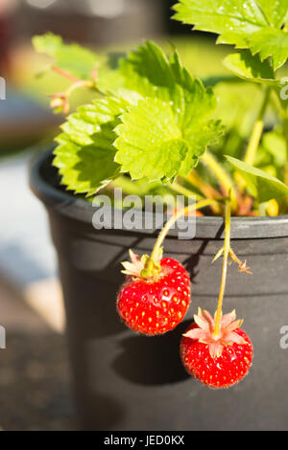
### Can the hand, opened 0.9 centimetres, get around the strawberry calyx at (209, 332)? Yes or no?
no

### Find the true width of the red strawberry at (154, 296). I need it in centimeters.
2.5 centimetres

